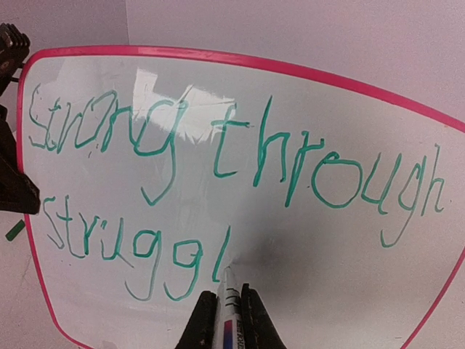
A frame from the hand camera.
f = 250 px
Please report the distance between the fingertips and the whiteboard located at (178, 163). (in centimetres) Round it. Answer: about 8 cm
Could you work out how far sideways the hand has to go to line up with the green marker in centimetres? Round it. Answer: left 34 cm
Depth of the green marker from the viewer in centimetres? Round it. Answer: about 29 cm
